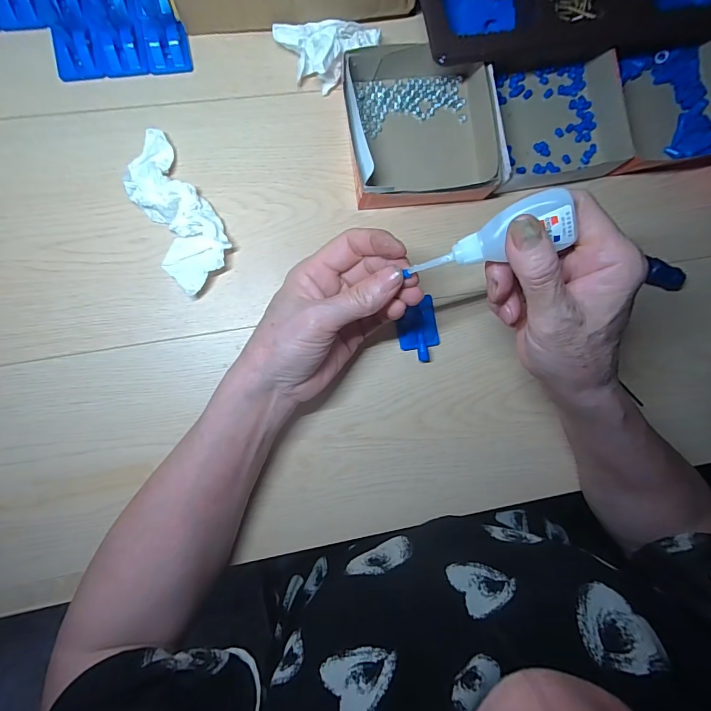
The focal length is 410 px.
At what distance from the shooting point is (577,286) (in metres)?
0.240

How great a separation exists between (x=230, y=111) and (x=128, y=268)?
0.160 m

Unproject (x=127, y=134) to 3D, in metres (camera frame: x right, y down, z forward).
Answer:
(-0.185, -0.180, 0.333)

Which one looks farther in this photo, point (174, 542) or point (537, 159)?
point (537, 159)

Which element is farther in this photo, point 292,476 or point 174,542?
point 292,476

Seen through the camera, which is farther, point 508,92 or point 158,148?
point 508,92

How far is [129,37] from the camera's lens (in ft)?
1.087

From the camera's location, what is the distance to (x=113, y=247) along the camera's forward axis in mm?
335

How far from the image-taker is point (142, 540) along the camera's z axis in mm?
273

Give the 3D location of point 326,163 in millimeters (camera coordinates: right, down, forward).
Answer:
(-25, -167, 356)

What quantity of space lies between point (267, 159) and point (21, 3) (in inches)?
8.77

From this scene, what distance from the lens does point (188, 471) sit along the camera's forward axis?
283 millimetres

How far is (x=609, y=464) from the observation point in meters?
0.305

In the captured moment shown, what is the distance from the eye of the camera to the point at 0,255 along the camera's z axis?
1.067 feet

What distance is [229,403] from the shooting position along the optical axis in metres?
0.282

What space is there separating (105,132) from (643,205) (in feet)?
1.595

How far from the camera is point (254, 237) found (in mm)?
349

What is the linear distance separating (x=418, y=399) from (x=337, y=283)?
132 mm

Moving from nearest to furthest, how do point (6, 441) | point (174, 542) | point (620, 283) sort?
point (620, 283) < point (174, 542) < point (6, 441)

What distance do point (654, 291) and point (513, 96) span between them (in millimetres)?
224

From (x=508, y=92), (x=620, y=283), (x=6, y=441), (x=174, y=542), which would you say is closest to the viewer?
(x=620, y=283)

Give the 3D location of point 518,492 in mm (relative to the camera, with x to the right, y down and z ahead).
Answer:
(146, 123, 368)

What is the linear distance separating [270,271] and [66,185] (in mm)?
175
